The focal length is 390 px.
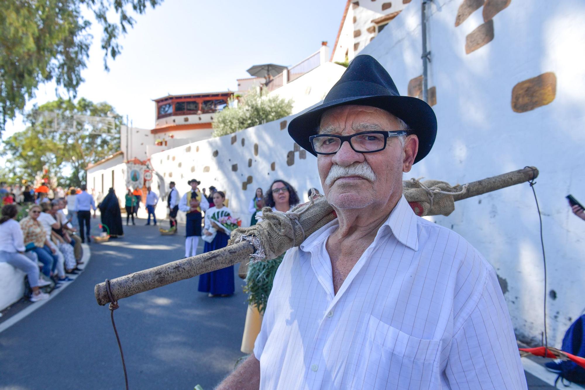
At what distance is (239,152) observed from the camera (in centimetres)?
1162

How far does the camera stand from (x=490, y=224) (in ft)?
12.5

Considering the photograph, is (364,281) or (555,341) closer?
(364,281)

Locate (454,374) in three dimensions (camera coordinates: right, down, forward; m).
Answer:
(0.45, 0.50, 1.08)

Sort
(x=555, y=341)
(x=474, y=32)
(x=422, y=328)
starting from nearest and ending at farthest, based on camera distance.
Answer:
(x=422, y=328)
(x=555, y=341)
(x=474, y=32)

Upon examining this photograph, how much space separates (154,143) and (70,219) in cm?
2175

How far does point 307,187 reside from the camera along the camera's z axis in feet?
25.3

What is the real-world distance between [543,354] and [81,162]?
47.4 meters

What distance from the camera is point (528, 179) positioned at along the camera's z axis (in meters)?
2.27

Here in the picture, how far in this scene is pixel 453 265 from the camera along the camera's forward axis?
117 centimetres

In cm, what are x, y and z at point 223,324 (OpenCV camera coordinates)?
(-87, 163, 488)

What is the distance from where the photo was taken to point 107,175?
26.5 metres

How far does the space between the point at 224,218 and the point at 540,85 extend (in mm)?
4742

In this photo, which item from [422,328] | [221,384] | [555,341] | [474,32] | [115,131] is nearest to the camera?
[422,328]

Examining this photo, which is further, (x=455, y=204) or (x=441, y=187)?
(x=455, y=204)

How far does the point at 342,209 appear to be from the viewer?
1.40 m

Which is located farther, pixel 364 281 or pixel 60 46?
pixel 60 46

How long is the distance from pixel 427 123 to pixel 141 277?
1151 millimetres

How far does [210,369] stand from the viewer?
3.67 metres

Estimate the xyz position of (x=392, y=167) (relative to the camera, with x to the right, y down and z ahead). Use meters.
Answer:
(0.36, -0.10, 1.38)

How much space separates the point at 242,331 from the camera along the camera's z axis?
15.3ft

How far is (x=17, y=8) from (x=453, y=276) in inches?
398

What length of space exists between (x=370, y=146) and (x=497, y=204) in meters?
2.89
